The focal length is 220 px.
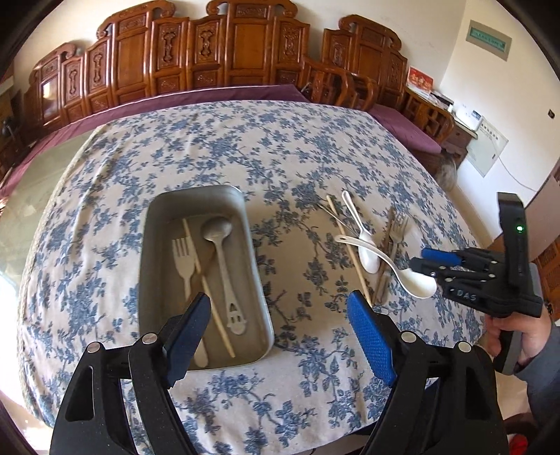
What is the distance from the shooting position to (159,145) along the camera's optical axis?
0.392m

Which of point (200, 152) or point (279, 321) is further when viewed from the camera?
point (200, 152)

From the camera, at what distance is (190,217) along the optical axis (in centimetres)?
28.5

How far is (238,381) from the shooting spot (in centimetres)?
18.3

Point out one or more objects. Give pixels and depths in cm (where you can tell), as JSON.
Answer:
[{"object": "fork", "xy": [184, 259], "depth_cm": 24.6}, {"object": "metal tray", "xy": [250, 259]}]

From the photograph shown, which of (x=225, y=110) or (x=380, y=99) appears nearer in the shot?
(x=225, y=110)

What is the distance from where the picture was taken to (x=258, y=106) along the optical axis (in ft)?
1.831

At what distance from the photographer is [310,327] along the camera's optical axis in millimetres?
229

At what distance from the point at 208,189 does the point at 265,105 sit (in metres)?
0.457

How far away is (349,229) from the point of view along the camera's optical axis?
0.320m

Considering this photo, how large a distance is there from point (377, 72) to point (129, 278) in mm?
1711

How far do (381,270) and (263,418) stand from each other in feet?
0.793

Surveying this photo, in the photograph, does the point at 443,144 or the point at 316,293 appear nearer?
the point at 316,293

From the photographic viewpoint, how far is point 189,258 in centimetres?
24.7

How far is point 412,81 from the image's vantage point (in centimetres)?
110.2

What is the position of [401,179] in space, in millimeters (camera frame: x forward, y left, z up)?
(438, -288, 138)

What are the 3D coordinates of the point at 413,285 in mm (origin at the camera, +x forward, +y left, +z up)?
(269, -197, -70)

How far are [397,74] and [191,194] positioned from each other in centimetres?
171.6
